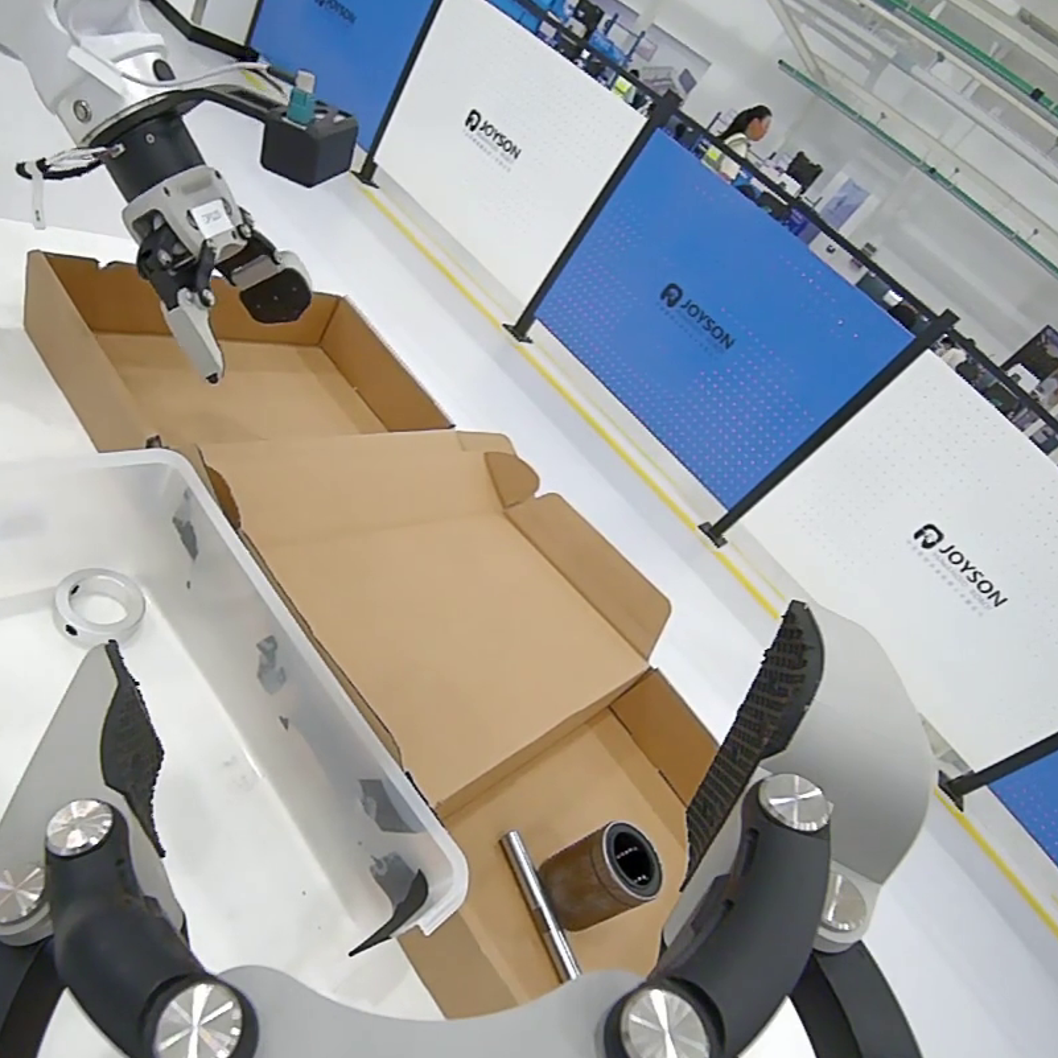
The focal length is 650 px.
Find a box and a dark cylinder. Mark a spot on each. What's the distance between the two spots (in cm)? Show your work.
Box: at (308, 378), depth ≈ 68.0 cm
Dark cylinder: at (613, 872), depth ≈ 38.4 cm
Offset in the image plane ≈ 46.9 cm
Depth offset = 68.0 − 38.4 = 29.6 cm
Straight-line distance = √(offset in the image plane² + depth offset²) = √(46.9² + 29.6²) = 55.5 cm
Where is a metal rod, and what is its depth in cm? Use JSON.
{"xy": [514, 848], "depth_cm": 43.2}
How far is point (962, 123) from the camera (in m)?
3.555
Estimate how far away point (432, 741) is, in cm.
38.8
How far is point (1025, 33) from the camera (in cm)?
326.2
